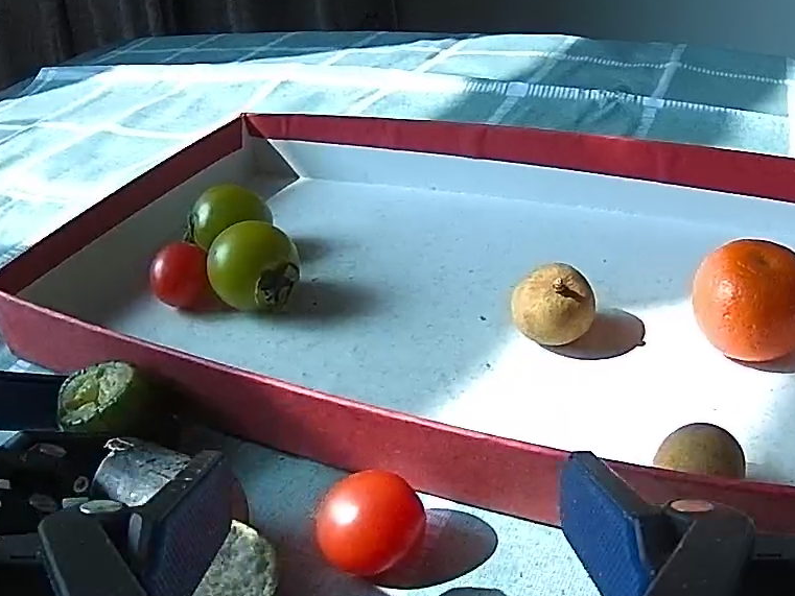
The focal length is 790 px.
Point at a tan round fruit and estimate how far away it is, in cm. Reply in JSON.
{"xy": [553, 303], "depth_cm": 25.2}
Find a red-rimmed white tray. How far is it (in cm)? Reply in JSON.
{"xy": [396, 359], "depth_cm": 26.8}
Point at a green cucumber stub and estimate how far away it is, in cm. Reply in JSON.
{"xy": [112, 397], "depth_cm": 22.1}
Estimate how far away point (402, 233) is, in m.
0.343
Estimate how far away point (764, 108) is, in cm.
45.4
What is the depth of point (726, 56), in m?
0.558
